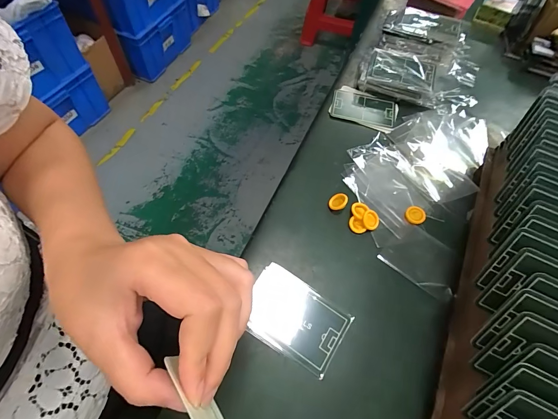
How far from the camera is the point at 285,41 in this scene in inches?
72.00

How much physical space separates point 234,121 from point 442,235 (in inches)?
48.92

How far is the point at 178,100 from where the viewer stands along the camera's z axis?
1.472m

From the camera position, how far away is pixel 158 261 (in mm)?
148

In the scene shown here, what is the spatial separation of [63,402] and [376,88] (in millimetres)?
498

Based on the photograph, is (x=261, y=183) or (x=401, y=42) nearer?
(x=401, y=42)

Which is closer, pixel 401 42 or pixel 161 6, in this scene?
pixel 401 42

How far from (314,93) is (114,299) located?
1567 millimetres

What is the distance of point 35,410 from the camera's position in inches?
10.43

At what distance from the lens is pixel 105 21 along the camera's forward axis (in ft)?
4.092

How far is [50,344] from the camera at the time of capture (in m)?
0.282

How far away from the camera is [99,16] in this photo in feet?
4.044

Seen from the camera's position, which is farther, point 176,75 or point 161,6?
point 176,75

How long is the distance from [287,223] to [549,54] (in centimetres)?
49.7

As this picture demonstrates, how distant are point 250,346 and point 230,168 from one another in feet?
3.591

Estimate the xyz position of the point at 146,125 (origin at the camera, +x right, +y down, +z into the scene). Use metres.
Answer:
(-0.596, -0.378, 1.351)

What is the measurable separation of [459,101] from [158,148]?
1167 mm

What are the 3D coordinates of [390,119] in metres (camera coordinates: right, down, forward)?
(0.151, -0.122, 0.406)

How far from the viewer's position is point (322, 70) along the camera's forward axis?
165.7cm

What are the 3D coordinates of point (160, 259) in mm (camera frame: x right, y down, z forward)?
(-59, 25, 150)

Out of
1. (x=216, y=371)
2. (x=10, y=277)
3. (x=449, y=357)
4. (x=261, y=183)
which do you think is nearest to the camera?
(x=216, y=371)

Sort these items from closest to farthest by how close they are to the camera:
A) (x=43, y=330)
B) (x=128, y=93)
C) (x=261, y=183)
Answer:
(x=43, y=330) < (x=261, y=183) < (x=128, y=93)

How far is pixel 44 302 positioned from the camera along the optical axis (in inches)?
11.76
